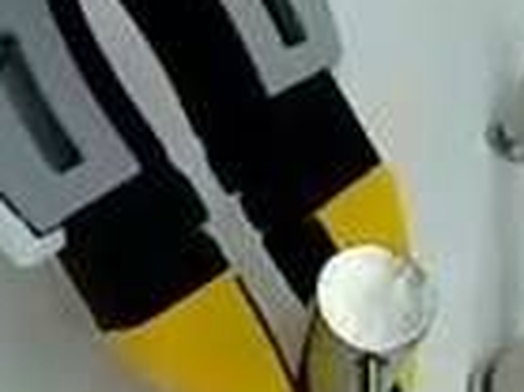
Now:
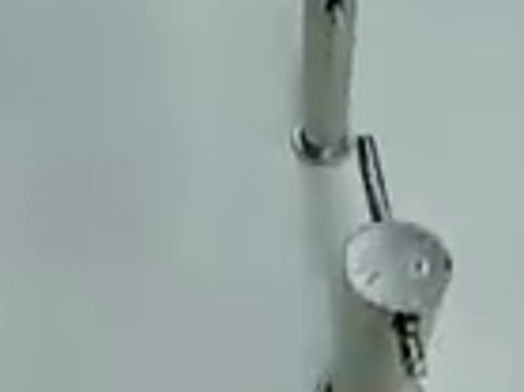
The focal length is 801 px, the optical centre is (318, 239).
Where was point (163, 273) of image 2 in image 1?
hidden
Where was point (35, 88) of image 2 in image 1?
hidden
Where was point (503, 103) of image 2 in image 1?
out of view
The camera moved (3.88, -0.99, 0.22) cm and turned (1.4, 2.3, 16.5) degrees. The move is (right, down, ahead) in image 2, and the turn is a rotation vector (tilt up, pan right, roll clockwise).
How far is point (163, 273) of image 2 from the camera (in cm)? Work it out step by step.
Same point in image 1: hidden, so can't triangulate
Depth ≈ 21.1 cm
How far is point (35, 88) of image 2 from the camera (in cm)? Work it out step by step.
Same point in image 1: hidden, so can't triangulate
Depth ≈ 25.1 cm
